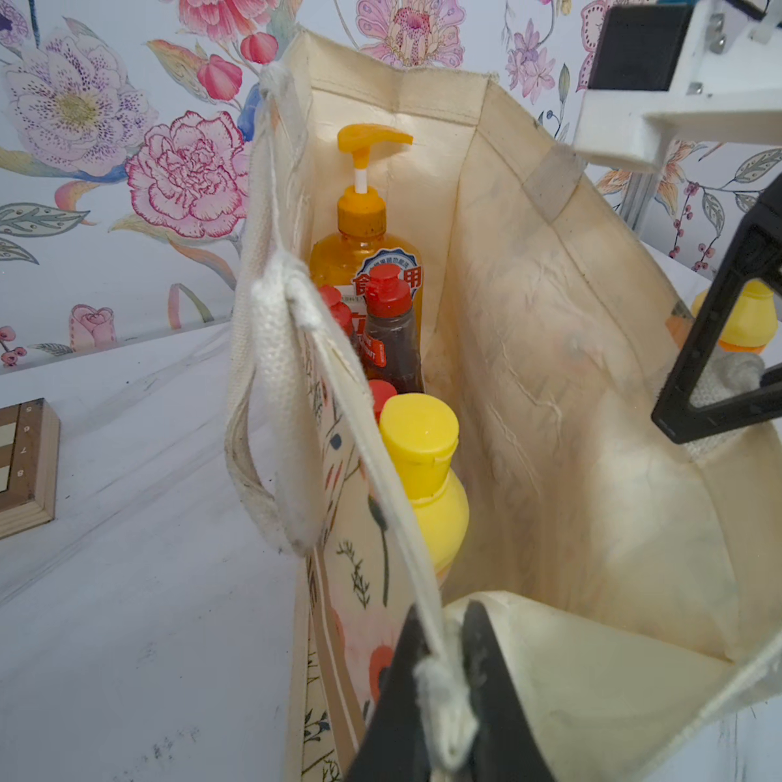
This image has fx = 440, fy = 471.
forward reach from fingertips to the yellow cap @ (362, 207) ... 26.1 cm.
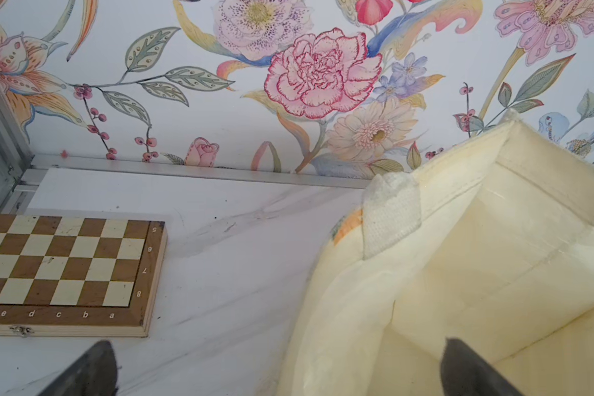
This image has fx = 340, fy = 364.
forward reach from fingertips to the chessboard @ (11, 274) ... 21.4 cm.
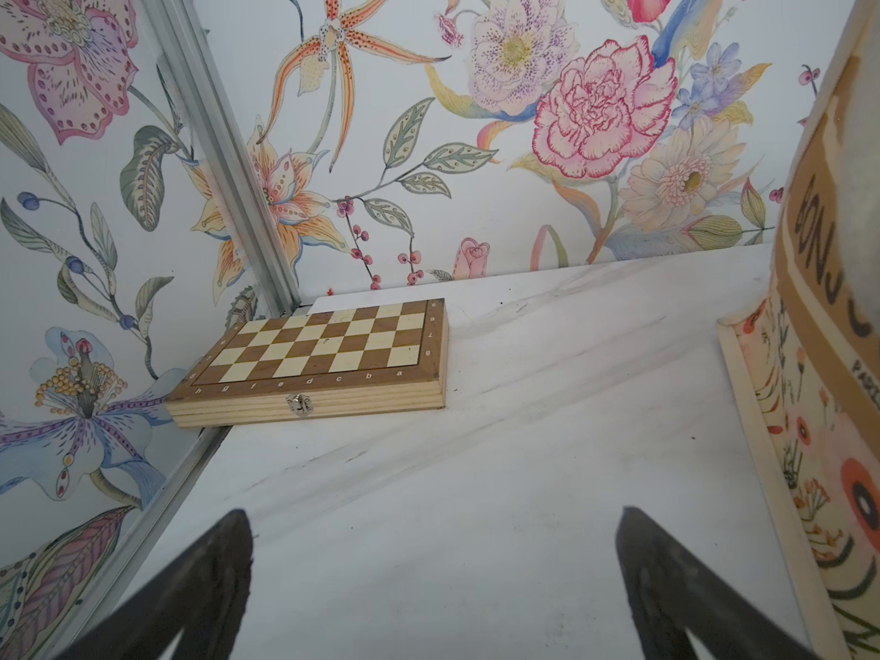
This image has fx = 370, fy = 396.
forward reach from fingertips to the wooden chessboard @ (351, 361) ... 21.1 cm.
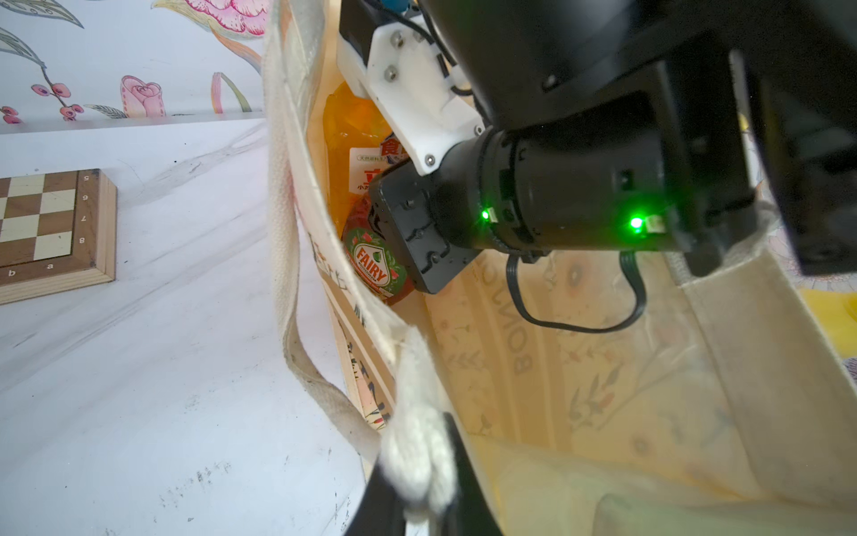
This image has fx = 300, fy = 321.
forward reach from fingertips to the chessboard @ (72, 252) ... 20.0 cm.
